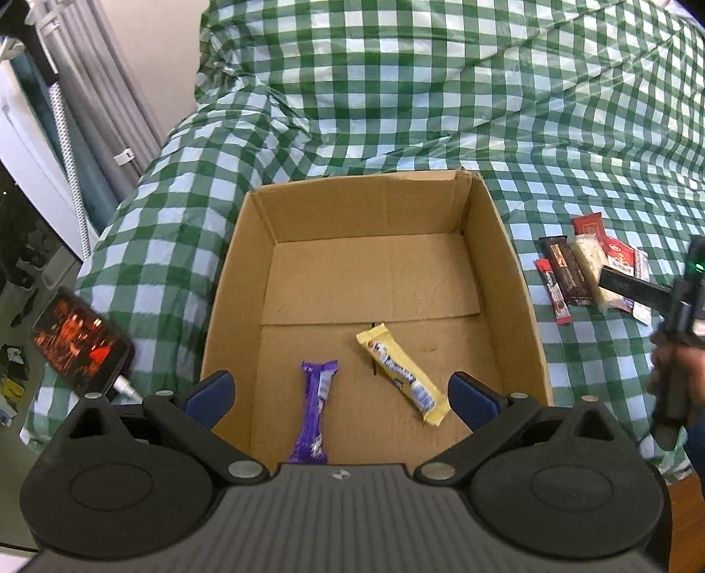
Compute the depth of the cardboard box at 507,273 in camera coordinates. 0.286m
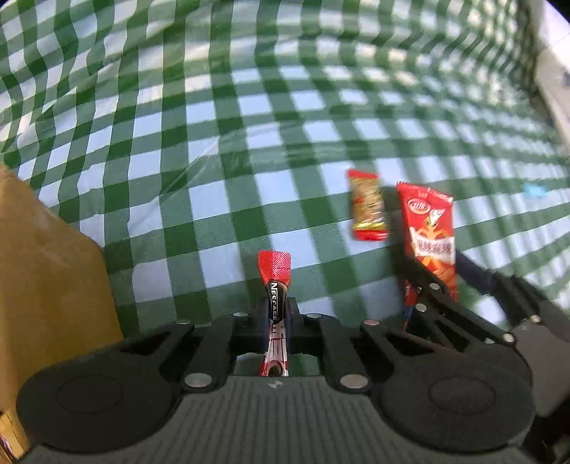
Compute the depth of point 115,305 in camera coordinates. 0.180m
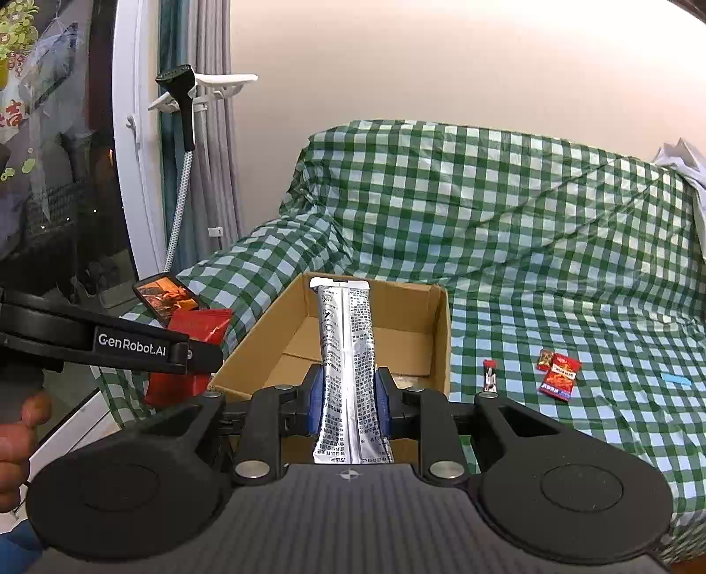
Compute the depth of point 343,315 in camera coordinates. 0.147m
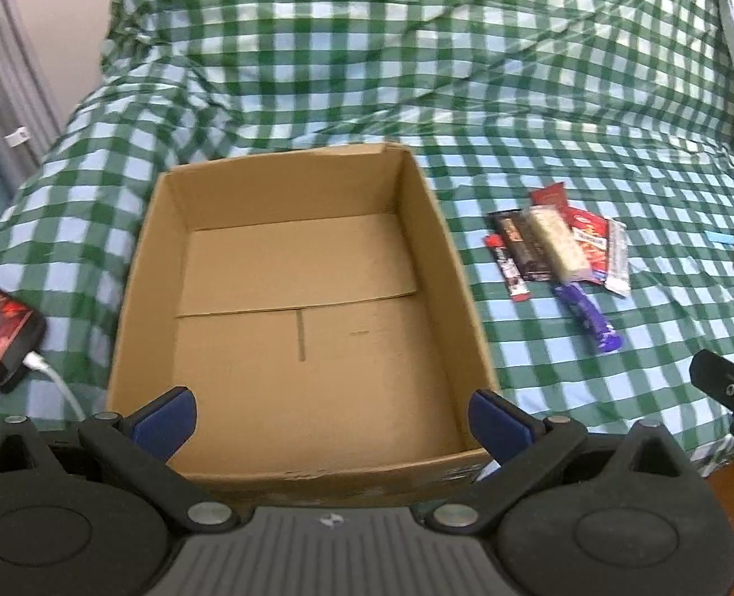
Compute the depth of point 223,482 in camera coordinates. 0.242m
